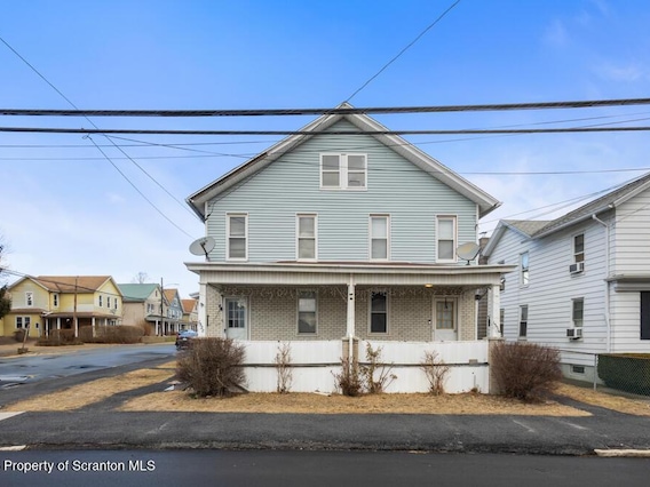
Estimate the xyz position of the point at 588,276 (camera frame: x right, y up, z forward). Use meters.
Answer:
(9.25, -1.14, 17.84)

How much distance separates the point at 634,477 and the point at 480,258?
23299 millimetres

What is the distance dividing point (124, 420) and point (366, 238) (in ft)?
32.7

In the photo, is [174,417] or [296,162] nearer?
[174,417]

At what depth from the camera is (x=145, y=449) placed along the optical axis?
7867 millimetres

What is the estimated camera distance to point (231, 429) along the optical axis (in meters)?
8.95

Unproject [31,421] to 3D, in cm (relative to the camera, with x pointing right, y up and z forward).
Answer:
(-556, -337, 960)

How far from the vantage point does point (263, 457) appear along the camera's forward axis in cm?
748

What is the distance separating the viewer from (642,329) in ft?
53.0

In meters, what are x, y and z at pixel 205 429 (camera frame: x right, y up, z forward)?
(-2.11, -3.27, 8.94)

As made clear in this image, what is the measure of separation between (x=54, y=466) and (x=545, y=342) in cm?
1917

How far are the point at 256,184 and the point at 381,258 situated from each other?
16.3ft

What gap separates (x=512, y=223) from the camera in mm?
24869

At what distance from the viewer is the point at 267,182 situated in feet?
57.0

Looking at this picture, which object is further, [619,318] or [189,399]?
[619,318]

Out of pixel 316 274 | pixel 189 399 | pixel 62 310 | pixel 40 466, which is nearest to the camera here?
pixel 40 466

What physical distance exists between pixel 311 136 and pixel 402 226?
4.39 metres

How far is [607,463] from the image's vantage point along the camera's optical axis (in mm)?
7531

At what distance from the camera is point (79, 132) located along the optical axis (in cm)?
945

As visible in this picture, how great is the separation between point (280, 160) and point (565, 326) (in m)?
12.4

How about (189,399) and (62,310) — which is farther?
(62,310)

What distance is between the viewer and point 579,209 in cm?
2056

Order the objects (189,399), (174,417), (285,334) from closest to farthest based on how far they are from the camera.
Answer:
(174,417)
(189,399)
(285,334)
